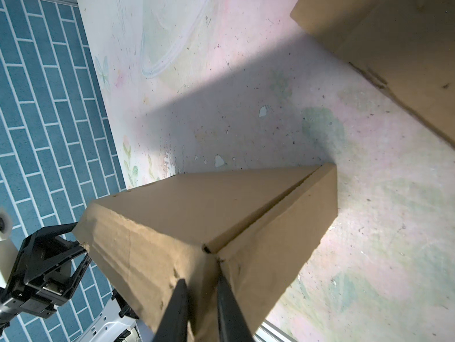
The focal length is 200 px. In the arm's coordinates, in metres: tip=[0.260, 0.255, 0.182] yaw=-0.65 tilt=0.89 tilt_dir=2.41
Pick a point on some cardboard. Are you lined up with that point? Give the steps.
Cardboard: at (246, 223)
Where the gripper would land if it went straight down: (330, 185)
Error right in the picture ≈ 0.000 m
Error up in the picture ≈ 0.020 m (as if seen from straight overhead; perspective puts the point's pixel below the landing spot)
Picture right, in the arm's axes = (cos(yaw), sin(yaw)) = (cos(-0.65), sin(-0.65)) = (0.796, -0.605)
Picture up, in the arm's axes = (-sin(yaw), cos(yaw)) = (0.605, 0.796)
Move = error right × picture right + error up × picture up = 0.000 × (0.796, -0.605) + 0.020 × (0.605, 0.796) = (0.012, 0.016) m
Goal = tip + move = (0.260, 0.255) + (0.012, 0.016) = (0.272, 0.271) m
Length of the move = √(0.012² + 0.016²) = 0.02000 m
Lined up (within 0.02 m)? 0.02000 ≥ 0.02, so no
